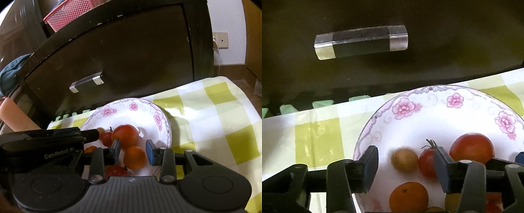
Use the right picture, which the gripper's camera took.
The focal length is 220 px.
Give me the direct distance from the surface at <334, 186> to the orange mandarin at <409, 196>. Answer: 0.099 m
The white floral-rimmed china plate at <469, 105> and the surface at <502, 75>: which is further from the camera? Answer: the surface at <502, 75>
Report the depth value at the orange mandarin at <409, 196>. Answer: 0.166 m
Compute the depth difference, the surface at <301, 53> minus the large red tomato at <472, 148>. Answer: 0.034 m
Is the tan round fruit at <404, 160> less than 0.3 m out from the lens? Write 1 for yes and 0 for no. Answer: 1
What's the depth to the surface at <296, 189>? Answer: 0.077 m
